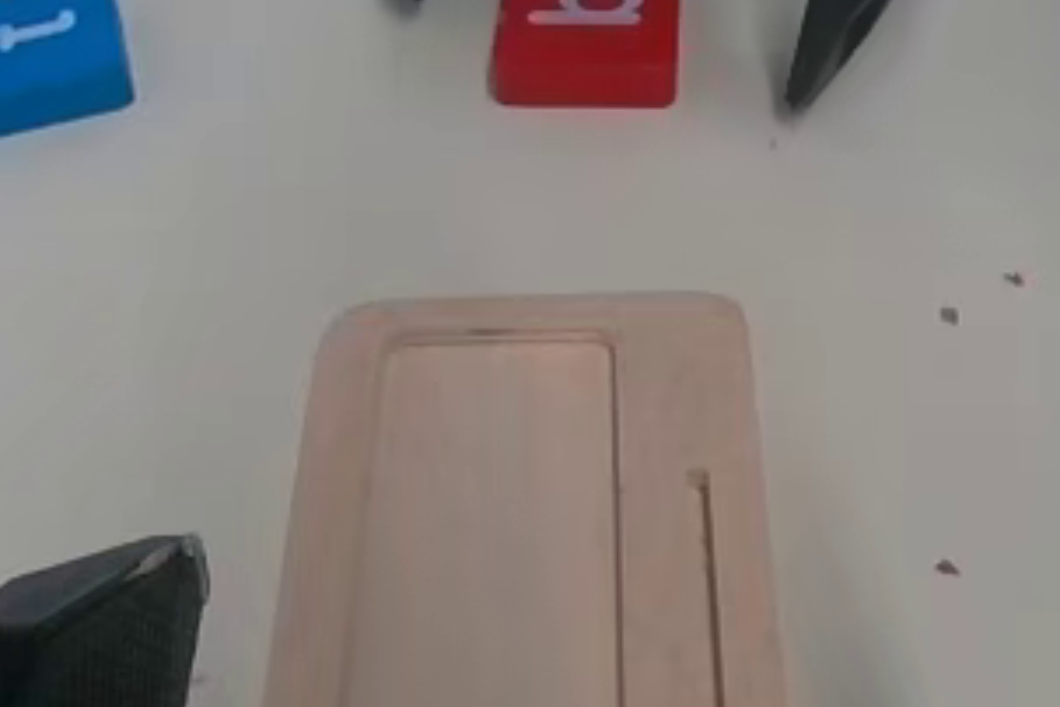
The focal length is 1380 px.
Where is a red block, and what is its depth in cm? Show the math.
Location: (585, 26)
Edges: (498, 33), (676, 33)
Size in the image = 676 - 498 = 178 px
Real size ≈ 3.0 cm
Depth = focal length * real size / size in the image = 1380 * 3.0 / 178 = 23.3 cm
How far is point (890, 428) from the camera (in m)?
0.18
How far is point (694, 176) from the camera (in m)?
0.22
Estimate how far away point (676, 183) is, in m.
0.22
